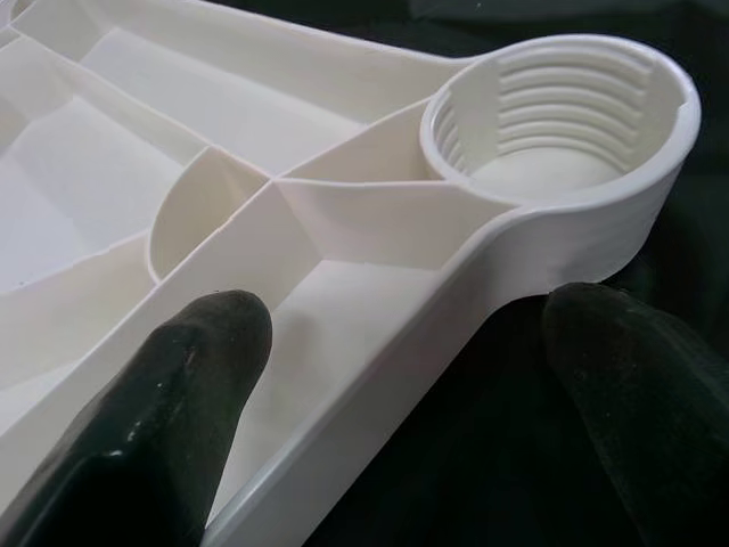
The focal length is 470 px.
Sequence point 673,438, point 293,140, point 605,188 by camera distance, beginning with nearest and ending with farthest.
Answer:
1. point 673,438
2. point 605,188
3. point 293,140

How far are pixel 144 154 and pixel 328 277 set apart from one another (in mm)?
117

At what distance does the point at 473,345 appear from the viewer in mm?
115

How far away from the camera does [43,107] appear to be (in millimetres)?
250

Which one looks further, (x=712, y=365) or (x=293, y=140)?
(x=293, y=140)

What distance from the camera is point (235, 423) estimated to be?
8.2 cm

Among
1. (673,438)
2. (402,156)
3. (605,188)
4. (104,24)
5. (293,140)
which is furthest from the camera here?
(104,24)

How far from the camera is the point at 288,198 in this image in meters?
0.129

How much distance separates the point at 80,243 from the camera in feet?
0.597

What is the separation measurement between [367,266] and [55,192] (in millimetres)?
160

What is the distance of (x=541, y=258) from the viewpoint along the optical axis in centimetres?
9.8

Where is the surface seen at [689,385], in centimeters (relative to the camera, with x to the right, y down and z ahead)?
(4.2, 1.5, 6.0)

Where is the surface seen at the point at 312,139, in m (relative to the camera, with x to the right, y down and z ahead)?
(-0.022, -0.052, 0.183)

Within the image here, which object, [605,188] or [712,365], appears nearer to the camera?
[712,365]

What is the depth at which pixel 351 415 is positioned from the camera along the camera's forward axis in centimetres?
8.1

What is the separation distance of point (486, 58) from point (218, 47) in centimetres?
14.8

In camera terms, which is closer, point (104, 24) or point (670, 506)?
point (670, 506)

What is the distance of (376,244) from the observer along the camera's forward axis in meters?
0.131

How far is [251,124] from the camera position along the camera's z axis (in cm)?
20.0

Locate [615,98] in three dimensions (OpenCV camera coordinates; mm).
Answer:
(62, -44, 116)

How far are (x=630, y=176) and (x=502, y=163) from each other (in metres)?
0.059

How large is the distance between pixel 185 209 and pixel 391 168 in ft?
0.202

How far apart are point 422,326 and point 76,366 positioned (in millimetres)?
87
